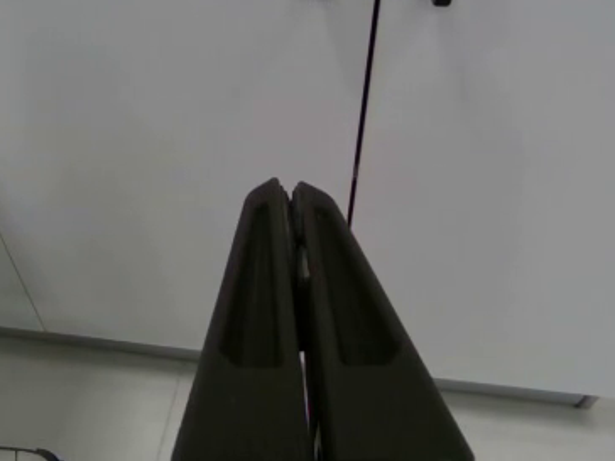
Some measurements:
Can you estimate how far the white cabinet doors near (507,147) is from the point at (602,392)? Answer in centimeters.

It comes to 36.4 centimeters.

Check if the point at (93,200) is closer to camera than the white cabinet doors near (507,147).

Nope

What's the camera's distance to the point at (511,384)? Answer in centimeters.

Approximately 65.7 centimeters.

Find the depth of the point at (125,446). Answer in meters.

0.708 meters, roughly.

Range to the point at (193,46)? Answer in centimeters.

40.0 centimeters.

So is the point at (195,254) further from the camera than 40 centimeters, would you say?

Yep

